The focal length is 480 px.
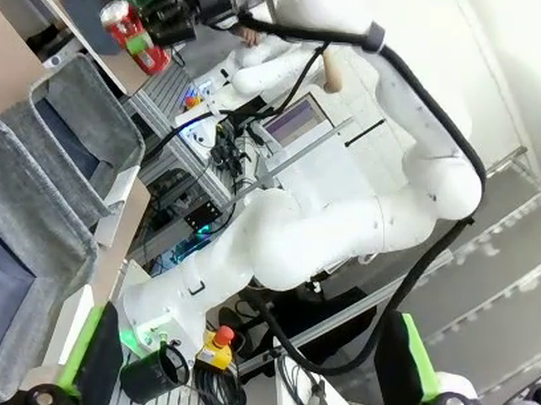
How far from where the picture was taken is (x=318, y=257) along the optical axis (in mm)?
750

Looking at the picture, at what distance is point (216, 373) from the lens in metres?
0.92

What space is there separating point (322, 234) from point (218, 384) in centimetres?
39.3

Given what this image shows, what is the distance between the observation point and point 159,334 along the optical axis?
791 millimetres

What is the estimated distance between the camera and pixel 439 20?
8.216 ft

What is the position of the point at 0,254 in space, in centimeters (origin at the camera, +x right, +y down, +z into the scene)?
(-31.3, 6.2, 49.8)

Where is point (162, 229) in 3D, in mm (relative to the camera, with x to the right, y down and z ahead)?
(-304, 77, 1333)

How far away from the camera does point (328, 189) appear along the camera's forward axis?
1.57 m

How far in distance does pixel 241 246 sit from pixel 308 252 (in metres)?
0.11

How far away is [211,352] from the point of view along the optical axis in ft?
2.92

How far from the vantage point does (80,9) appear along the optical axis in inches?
51.50

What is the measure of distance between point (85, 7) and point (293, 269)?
109.4 cm

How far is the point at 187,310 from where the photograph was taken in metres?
0.80

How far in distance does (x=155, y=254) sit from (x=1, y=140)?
0.90 meters

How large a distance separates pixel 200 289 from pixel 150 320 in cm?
10.5

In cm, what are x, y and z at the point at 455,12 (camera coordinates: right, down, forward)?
(108.9, -108.1, 249.9)

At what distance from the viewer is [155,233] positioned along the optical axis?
133.0 cm

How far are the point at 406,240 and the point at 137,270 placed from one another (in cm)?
49.5
